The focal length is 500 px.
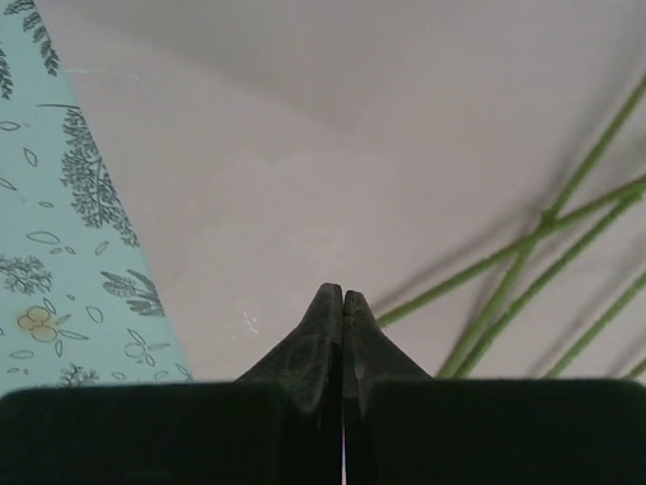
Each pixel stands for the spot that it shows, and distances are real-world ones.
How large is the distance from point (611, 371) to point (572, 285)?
7.2cm

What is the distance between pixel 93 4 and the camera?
0.164 meters

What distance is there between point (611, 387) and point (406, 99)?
0.569ft

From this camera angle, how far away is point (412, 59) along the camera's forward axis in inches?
7.43

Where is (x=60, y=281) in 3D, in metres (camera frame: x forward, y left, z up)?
(0.205, 0.107, -0.016)

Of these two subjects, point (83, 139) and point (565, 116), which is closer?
point (83, 139)

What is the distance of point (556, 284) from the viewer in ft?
0.811

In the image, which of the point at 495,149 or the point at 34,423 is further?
the point at 495,149

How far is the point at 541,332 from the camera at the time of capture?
259 mm

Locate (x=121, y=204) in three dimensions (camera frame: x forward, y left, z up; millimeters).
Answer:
(195, 78, 15)

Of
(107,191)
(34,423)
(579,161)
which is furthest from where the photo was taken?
(579,161)

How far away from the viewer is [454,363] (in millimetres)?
87

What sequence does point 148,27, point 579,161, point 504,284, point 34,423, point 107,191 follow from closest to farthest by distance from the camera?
point 34,423 → point 148,27 → point 107,191 → point 579,161 → point 504,284

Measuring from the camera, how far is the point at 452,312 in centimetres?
24.4

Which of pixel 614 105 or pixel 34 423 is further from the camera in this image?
pixel 614 105

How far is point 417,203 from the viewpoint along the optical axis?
0.707 feet

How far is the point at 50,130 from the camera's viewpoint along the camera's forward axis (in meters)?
0.180

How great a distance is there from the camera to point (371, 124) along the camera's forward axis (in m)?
0.197

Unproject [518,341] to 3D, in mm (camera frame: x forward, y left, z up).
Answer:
(259, -103, -52)

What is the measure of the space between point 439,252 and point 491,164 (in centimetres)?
4.6

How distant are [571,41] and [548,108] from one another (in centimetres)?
2.7

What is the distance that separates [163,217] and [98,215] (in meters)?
0.024

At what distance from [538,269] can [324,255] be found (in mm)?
108
